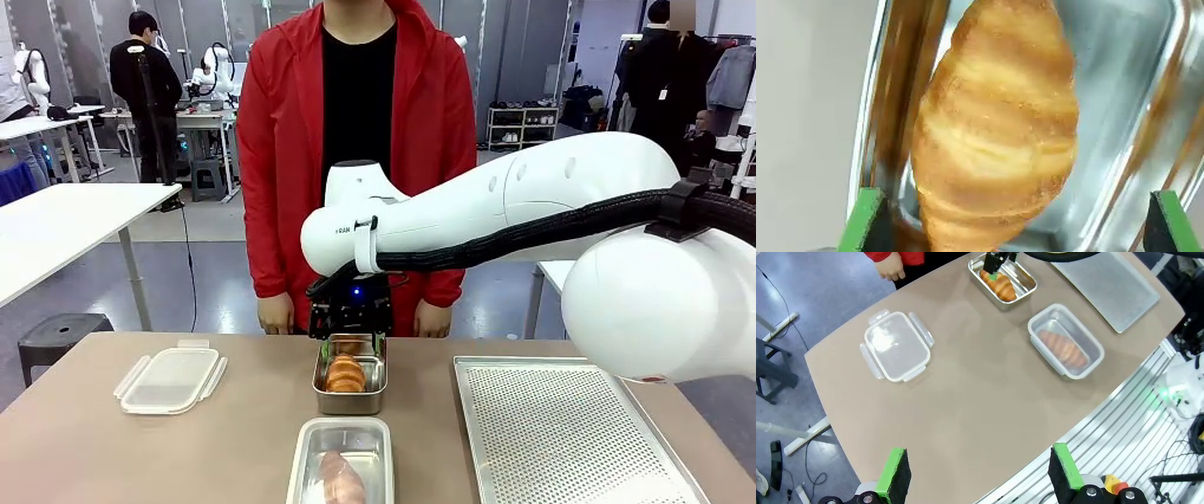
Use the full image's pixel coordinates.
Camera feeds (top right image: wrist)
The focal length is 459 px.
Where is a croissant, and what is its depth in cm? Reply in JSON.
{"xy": [994, 117], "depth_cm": 16.7}
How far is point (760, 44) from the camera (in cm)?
20.6
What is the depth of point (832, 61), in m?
0.207
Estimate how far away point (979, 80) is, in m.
0.167
